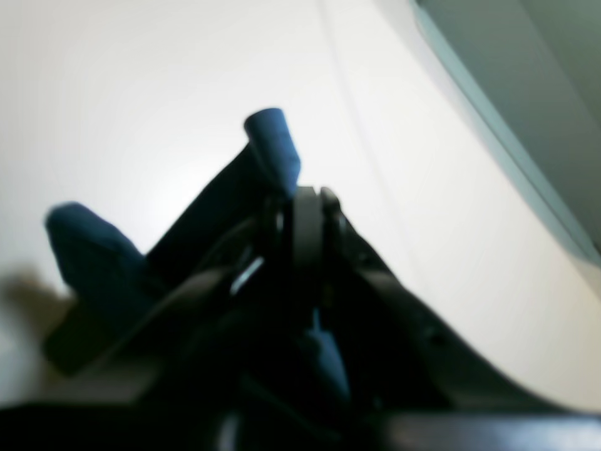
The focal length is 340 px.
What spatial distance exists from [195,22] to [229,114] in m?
0.091

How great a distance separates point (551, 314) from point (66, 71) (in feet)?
1.903

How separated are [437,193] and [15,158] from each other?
37.9cm

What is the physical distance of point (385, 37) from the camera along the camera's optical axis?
0.466 meters

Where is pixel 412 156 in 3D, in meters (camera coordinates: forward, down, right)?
(0.394, -0.079, 0.128)

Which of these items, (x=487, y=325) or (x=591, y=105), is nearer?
(x=487, y=325)

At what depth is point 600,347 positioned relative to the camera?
509mm

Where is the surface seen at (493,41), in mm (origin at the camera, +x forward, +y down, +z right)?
(535, -287, 301)

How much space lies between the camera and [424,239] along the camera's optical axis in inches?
13.82

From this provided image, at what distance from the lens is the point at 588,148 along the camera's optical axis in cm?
56.3

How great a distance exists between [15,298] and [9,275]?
0.012 metres

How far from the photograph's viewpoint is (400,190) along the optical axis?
1.179 feet

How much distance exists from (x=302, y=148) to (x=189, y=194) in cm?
11.6

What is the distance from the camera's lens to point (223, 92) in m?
0.278

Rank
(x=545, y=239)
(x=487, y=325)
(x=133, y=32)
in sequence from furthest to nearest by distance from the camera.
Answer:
(x=545, y=239) → (x=487, y=325) → (x=133, y=32)

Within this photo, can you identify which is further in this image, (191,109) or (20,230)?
(191,109)

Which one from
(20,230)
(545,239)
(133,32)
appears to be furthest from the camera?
(545,239)

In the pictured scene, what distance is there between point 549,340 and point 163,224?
1.566 ft

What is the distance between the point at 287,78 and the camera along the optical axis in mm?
327

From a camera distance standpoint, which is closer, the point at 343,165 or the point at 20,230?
the point at 20,230

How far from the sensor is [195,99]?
10.22 inches

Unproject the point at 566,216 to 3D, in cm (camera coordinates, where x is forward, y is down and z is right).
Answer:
(60.4, -1.6, 46.9)

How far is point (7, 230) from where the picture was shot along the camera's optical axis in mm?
169
